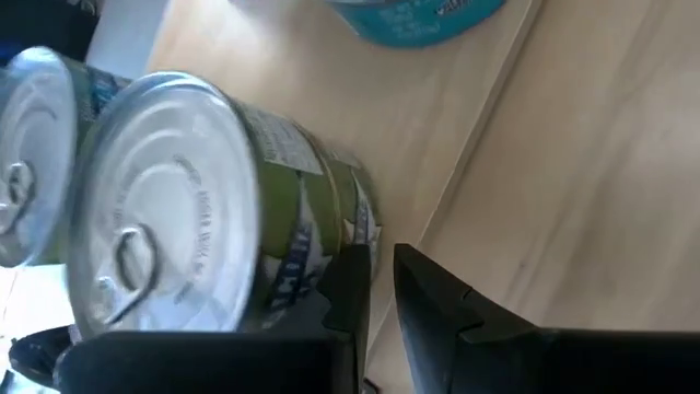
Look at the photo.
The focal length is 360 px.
**you're the gripper. is the silver lid at (37, 97) less than 9.2 in from your fingertips? Yes or no?**
Yes

**In your own frame, how far and which ways do you need to move to touch the can at (409, 23)?**
Right by 0.3 in, up by 2.8 in, forward by 1.3 in

